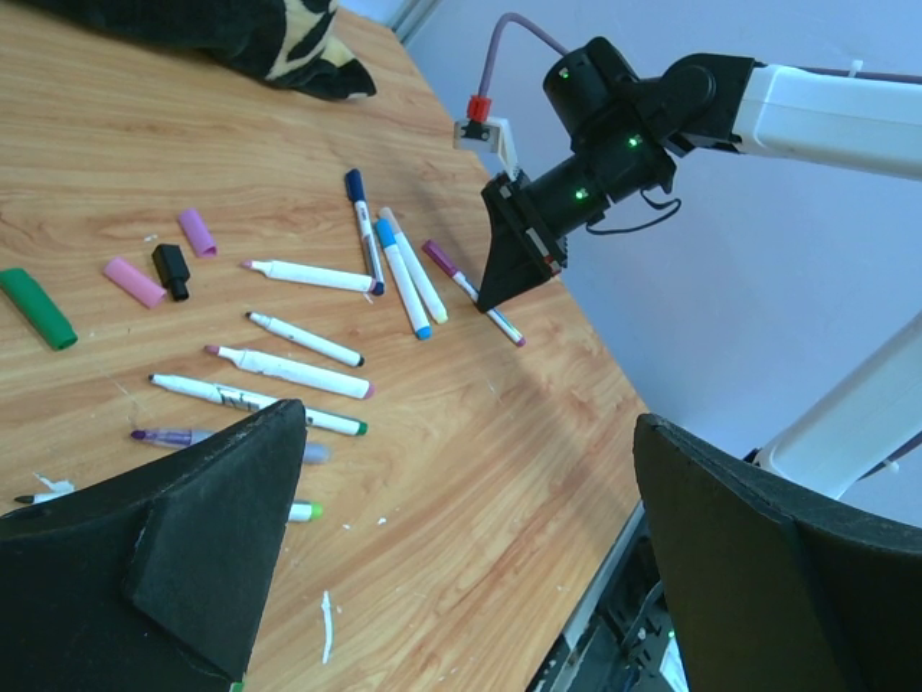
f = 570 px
Q: For alignment with the pink cap seen at 136,284, what lateral step should the arm take? Measure in centimeters. Tell me briefly.
A: Roughly 18.2 cm left for the pink cap seen at 136,284.
Q: How far is the lilac cap seen at 430,245 from the end of the gripper fingers? Measure in centimeters. Tell me briefly.
A: 41.9 cm, roughly.
Q: Is the green cap seen at 18,284 located on the left relative to the gripper in this image? (Y/N)
A: Y
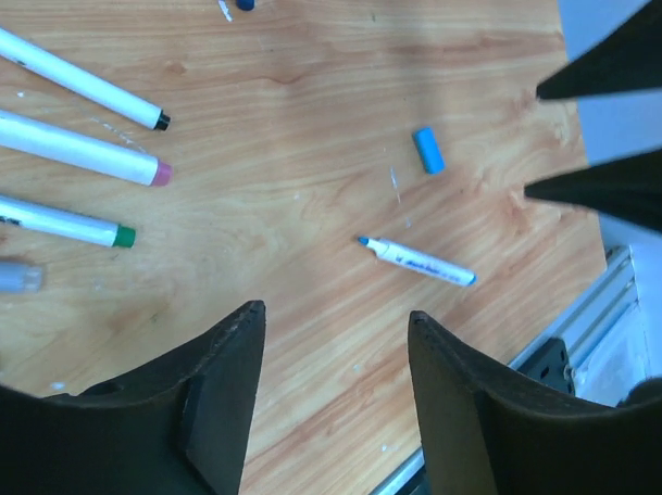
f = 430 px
Q: For alignment with the slim white plastic marker pen seen at 5,129, what lateral step should the arm take? Measure in centimeters. Reply in plain English.
A: Roughly 12.1 cm left for the slim white plastic marker pen seen at 5,129.
